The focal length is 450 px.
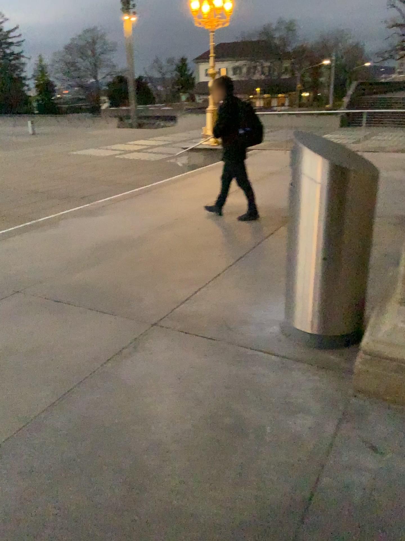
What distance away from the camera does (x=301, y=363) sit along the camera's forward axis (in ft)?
8.70

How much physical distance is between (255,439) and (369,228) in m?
1.29

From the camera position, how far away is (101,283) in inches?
154

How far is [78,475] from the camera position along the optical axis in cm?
192

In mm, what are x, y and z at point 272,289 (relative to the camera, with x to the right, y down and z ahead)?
(575, 203, 3656)

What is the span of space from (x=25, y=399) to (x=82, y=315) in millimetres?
985

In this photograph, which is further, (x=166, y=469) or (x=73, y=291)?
(x=73, y=291)

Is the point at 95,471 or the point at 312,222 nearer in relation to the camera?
the point at 95,471

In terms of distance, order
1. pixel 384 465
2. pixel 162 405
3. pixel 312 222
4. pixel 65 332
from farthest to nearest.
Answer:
pixel 65 332, pixel 312 222, pixel 162 405, pixel 384 465

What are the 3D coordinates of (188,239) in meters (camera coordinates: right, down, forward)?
(-0.15, -0.28, 4.90)

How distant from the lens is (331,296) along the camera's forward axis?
2674 mm

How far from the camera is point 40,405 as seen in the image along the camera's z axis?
7.80 feet

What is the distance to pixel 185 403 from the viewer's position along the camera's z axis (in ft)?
7.72

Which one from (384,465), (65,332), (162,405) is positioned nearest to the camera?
(384,465)

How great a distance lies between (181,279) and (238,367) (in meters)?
1.42

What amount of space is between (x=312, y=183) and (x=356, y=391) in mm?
1136

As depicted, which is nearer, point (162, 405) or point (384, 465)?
point (384, 465)

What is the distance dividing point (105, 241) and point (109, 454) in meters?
3.22

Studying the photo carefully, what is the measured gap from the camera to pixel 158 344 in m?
2.92

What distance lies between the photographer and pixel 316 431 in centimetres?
213

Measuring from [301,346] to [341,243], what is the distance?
71 cm

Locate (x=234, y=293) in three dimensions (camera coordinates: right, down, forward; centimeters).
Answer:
(26, 23, 360)

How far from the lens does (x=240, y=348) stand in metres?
2.84
